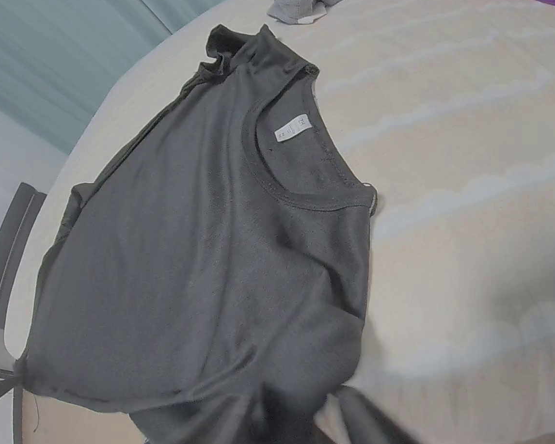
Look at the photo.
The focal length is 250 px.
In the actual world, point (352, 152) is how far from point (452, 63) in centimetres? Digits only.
13.2
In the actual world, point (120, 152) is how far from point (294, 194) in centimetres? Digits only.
39.4
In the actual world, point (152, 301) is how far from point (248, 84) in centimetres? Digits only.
26.0
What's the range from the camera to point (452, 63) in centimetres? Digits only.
17.1
